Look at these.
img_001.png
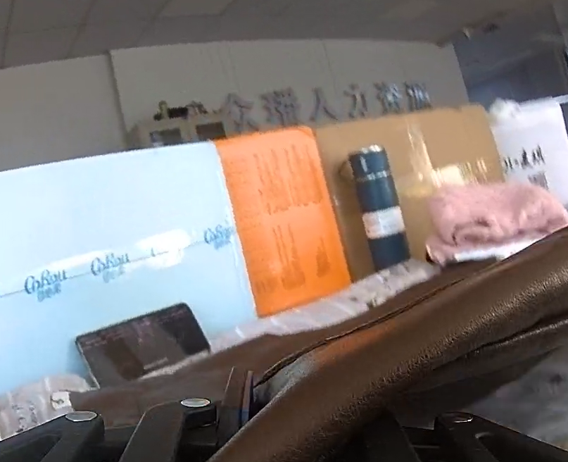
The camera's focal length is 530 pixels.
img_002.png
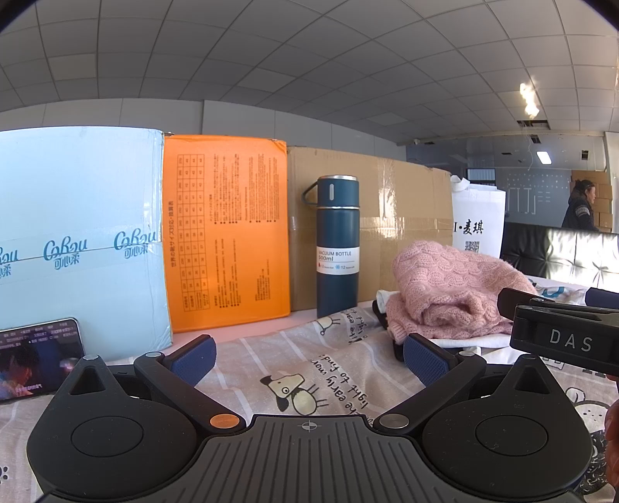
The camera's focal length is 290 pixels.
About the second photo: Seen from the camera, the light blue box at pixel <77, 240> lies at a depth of 0.2 m.
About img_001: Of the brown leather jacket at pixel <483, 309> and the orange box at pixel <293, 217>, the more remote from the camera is the orange box.
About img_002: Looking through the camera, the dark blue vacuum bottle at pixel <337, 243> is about 0.4 m away.
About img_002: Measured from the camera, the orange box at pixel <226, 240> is 0.4 m away.
